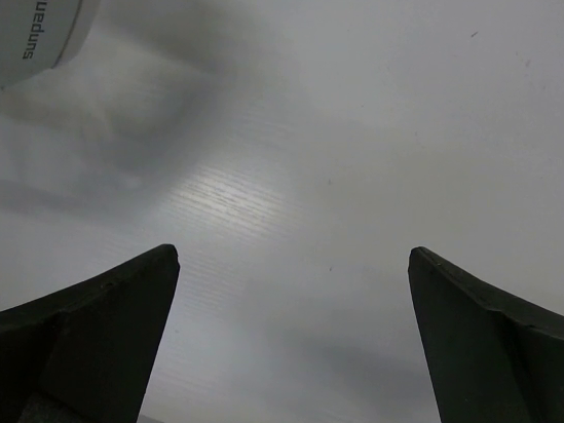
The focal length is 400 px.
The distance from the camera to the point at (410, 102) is 0.295 m.
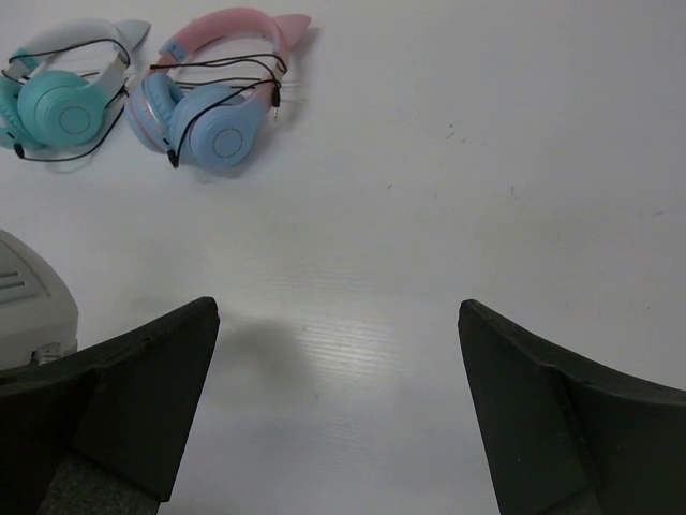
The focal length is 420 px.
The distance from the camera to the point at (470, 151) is 0.414 m.
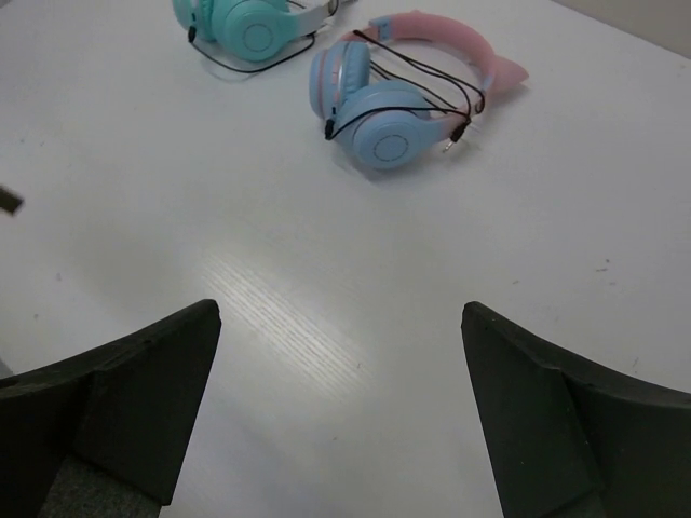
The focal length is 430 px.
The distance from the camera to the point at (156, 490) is 0.103 m.
